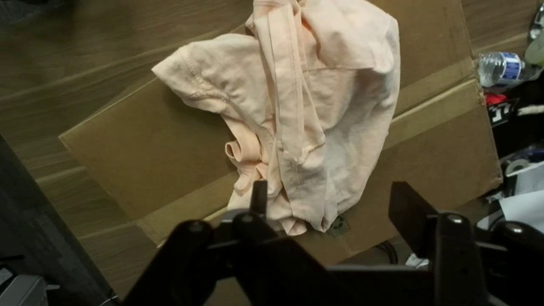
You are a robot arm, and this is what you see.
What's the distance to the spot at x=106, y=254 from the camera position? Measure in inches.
29.8 inches
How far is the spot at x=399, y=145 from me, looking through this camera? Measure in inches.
15.6 inches
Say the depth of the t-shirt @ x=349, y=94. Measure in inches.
11.9 inches
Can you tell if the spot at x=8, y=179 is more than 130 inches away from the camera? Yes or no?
No
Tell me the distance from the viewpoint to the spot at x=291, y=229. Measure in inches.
15.9 inches
